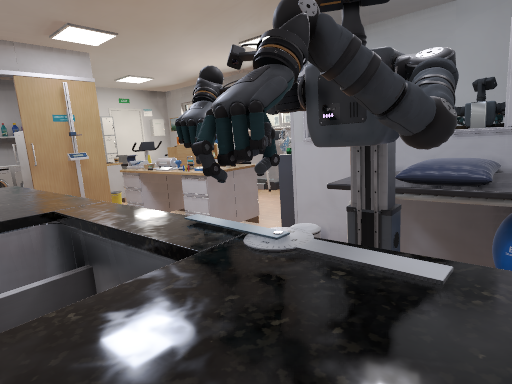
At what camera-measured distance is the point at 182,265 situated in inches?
12.15

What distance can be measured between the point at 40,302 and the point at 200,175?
9.555ft

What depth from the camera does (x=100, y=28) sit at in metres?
3.98

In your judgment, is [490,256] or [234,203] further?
[234,203]

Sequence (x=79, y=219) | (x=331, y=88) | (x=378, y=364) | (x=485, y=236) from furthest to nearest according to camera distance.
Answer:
(x=485, y=236)
(x=331, y=88)
(x=79, y=219)
(x=378, y=364)

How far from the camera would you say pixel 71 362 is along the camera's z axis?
17.9cm

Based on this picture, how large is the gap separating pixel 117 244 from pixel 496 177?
73.70 inches

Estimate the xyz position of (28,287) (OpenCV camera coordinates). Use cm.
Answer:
(-34.1, 14.3, 47.8)

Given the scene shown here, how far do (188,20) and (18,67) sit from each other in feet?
8.01

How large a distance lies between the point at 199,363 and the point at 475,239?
7.317 ft

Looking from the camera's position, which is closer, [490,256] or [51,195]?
[51,195]

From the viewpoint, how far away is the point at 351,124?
77.0 cm

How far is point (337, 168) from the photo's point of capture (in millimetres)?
2429

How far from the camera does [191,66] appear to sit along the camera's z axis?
6.32 m

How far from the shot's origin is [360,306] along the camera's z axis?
0.22 metres

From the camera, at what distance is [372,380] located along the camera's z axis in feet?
0.50

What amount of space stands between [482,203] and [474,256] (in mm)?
774

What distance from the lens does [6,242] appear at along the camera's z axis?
22.50 inches

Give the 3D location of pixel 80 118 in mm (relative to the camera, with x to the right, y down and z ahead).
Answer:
(-2686, -1125, 4883)

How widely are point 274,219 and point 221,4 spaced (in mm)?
2609

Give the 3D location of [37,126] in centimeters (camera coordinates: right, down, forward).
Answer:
(-305.6, -91.6, 446.2)

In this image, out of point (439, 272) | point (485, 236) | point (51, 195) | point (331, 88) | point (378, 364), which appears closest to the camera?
point (378, 364)

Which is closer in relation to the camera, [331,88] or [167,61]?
[331,88]
